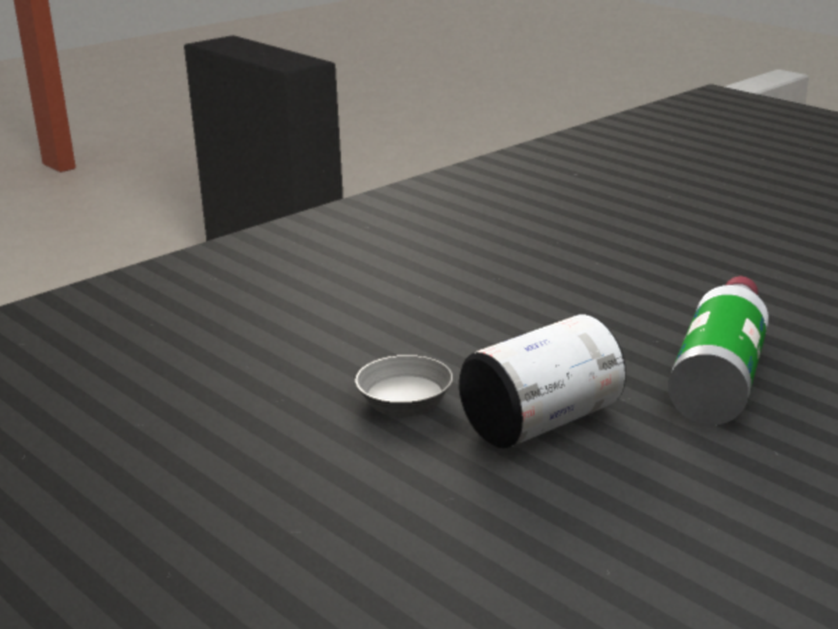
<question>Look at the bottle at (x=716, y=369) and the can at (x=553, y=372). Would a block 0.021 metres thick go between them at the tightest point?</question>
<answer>Yes.</answer>
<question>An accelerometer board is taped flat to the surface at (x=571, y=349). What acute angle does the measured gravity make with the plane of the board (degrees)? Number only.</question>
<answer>57</answer>
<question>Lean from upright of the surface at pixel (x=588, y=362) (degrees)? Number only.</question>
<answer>36</answer>
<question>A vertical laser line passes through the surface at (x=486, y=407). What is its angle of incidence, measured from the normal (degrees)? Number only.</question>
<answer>90</answer>
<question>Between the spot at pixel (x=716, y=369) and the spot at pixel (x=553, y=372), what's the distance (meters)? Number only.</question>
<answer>0.127</answer>
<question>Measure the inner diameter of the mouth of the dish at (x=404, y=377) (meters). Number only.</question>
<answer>0.074</answer>
